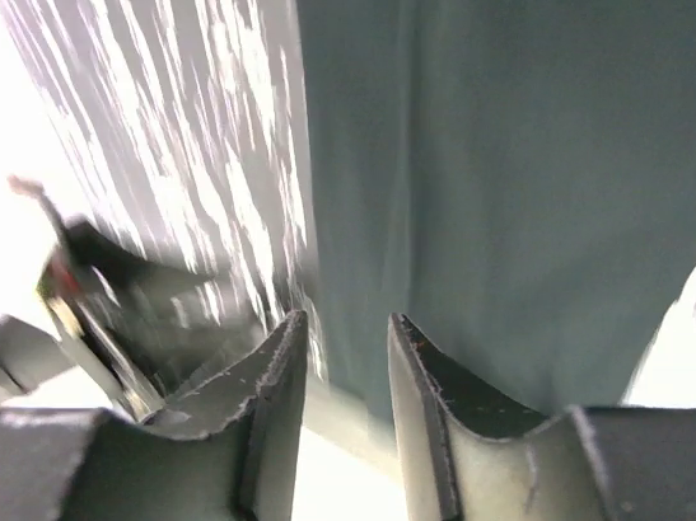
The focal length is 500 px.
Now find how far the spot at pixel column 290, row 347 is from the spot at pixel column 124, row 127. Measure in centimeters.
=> ~48.8 cm
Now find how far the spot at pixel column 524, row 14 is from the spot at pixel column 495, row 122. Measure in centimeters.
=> ~5.1 cm
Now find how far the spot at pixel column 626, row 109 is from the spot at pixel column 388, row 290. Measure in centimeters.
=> ~20.0 cm
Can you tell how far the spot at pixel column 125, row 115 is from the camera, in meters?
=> ~0.501 m
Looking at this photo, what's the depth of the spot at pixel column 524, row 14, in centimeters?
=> ~20.8 cm
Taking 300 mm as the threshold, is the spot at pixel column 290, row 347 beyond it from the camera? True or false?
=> false
